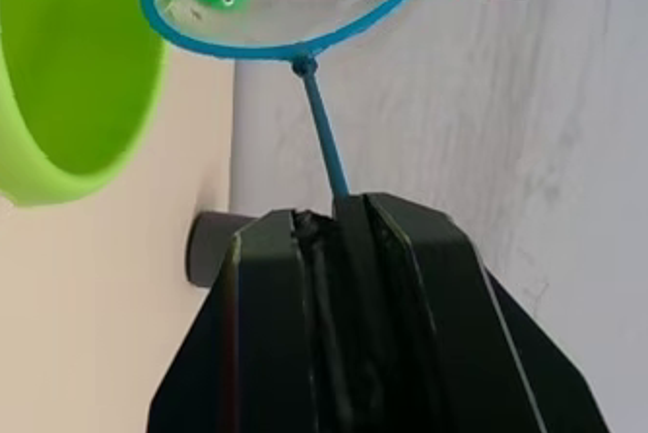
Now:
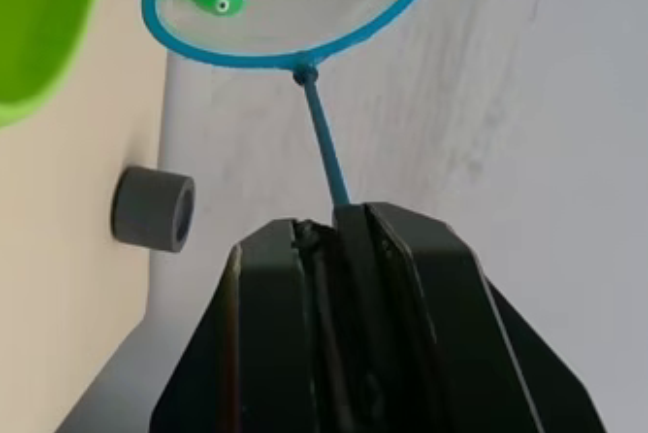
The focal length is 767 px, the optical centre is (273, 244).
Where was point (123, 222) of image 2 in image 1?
[197, 266]
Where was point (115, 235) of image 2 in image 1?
[190, 280]
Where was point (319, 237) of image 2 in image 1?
on the gripper
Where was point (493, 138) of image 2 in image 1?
[569, 161]
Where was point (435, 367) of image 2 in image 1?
on the gripper
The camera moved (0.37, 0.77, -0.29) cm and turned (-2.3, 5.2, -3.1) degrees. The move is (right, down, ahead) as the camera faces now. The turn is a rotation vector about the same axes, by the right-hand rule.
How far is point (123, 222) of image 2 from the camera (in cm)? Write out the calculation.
Same point in image 1: (197, 266)
Lens distortion: small
With the camera's turn undone = (197, 266) rotated by (2.3, -5.2, 3.1) degrees = (126, 229)
Shift in y = 229 - 222 = 7 px, too small to triangulate
Depth by eye ≈ 61.9 cm
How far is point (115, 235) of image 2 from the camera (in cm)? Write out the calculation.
Same point in image 1: (190, 280)
Lens distortion: small
With the camera's turn undone = (190, 280) rotated by (2.3, -5.2, 3.1) degrees = (118, 243)
Shift in y = 243 - 235 = 8 px, too small to triangulate
Depth by eye ≈ 62.6 cm
